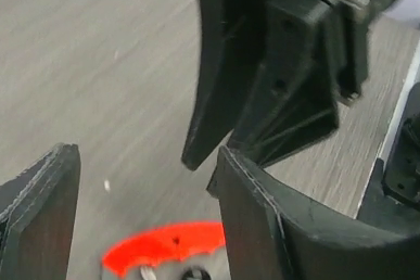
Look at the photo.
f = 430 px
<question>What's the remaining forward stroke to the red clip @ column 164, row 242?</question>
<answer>about 4.4 cm</answer>
